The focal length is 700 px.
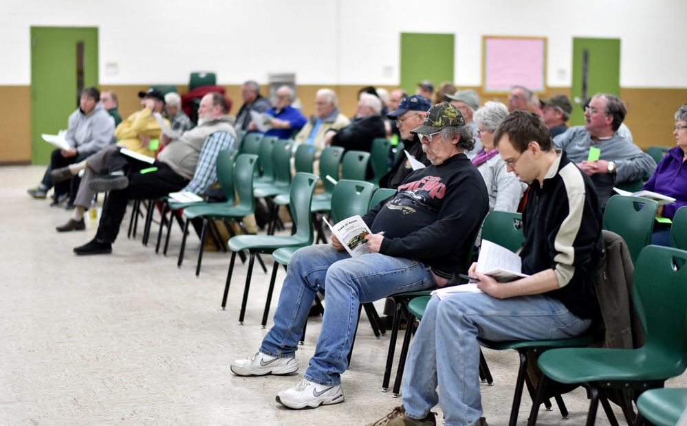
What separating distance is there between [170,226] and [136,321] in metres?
2.08

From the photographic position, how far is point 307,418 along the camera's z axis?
2.62 meters

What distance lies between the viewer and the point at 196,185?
5.51 meters

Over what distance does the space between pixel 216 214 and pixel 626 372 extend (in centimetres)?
331

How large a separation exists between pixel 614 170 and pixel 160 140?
423 cm

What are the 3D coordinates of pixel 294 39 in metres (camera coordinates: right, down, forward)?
(-0.86, -3.07, 12.38)

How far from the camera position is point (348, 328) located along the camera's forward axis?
2.71 metres

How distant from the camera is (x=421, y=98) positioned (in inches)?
148

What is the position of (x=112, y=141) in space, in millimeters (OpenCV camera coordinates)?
(-2564, -797, 7777)

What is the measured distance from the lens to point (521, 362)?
2260 millimetres

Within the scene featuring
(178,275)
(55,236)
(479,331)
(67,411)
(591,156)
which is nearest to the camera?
(479,331)

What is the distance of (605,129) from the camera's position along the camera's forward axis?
13.4 feet

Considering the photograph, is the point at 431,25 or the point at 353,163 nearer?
the point at 353,163

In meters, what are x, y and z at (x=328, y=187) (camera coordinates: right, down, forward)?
(-0.12, -0.21, 5.69)

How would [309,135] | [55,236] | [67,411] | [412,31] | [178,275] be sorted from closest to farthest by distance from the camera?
[67,411]
[178,275]
[55,236]
[309,135]
[412,31]

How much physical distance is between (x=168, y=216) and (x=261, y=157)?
5.90 feet

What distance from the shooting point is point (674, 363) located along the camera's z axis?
6.74 ft

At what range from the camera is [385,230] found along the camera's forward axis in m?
2.99

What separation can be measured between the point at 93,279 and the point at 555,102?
397 centimetres

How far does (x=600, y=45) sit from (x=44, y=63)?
10.3 meters

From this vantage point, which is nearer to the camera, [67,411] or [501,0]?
[67,411]

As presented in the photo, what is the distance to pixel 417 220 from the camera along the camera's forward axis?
2932 millimetres

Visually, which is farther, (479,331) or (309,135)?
(309,135)
